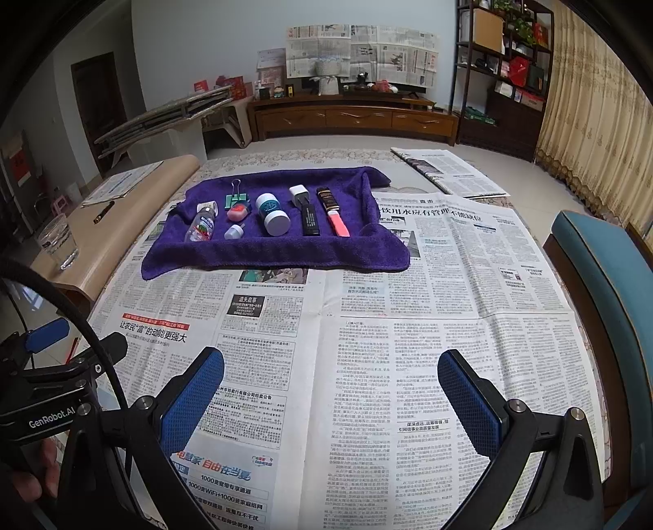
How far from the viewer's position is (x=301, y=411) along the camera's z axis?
0.668 ft

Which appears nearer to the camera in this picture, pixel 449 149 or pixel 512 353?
pixel 512 353

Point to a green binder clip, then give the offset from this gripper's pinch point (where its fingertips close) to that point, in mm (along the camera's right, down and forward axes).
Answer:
(236,198), offset (-171, -180, 282)

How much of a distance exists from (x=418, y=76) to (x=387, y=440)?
7.900ft

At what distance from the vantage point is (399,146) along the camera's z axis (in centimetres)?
172.9

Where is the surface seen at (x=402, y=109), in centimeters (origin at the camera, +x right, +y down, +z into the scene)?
(59.7, -141.1, 169.7)

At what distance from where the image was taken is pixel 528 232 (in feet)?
1.216

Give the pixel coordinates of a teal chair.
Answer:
(603, 294)

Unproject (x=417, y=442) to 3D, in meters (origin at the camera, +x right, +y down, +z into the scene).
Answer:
(0.076, 0.144, 0.179)

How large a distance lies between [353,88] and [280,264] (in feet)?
6.652

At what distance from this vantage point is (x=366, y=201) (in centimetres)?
36.2

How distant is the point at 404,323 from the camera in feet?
0.860

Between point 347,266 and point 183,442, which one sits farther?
point 347,266

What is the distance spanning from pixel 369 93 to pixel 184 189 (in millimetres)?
1821

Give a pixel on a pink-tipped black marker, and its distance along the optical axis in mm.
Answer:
(333, 212), 375 mm

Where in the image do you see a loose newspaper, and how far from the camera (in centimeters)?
(449, 171), 51.8 centimeters

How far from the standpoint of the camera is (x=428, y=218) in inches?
15.21

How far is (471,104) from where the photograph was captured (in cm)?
182.5

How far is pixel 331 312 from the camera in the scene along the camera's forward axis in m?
0.275

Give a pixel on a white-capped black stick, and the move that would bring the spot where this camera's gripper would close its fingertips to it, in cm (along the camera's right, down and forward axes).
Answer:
[305, 210], offset (-4.1, -14.3, 25.0)

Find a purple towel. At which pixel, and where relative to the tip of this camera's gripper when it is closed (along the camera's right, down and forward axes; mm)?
[277, 253], offset (-68, -68, 179)

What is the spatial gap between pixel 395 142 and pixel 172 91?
2424 millimetres

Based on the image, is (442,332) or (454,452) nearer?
(454,452)
